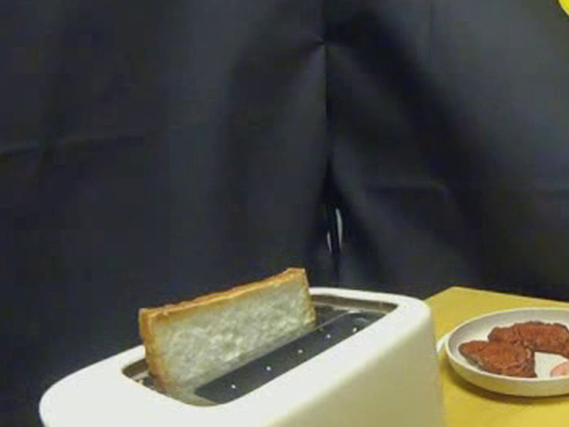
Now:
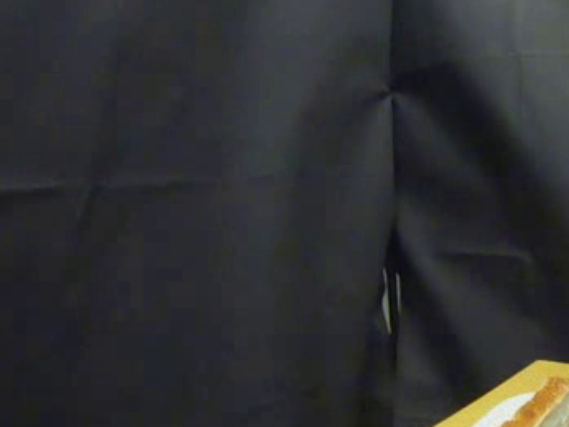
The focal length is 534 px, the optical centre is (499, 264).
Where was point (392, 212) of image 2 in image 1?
[326, 153]
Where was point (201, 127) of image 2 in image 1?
[139, 88]
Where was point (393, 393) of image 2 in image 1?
hidden
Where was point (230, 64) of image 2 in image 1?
[165, 30]
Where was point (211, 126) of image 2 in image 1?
[148, 86]
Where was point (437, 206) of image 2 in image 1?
[366, 145]
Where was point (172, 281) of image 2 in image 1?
[117, 222]
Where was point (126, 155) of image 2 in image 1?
[74, 118]
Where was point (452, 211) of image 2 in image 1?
[378, 149]
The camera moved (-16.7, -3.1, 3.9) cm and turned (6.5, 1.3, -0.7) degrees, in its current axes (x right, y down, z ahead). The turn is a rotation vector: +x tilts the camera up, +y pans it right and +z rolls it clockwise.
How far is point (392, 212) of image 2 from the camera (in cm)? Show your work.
Same point in image 1: (326, 153)
Lens distortion: too large to triangulate
Depth ~ 100.9 cm
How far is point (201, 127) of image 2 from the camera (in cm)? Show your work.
Same point in image 1: (139, 88)
Lens distortion: too large to triangulate
Depth ~ 65.3 cm
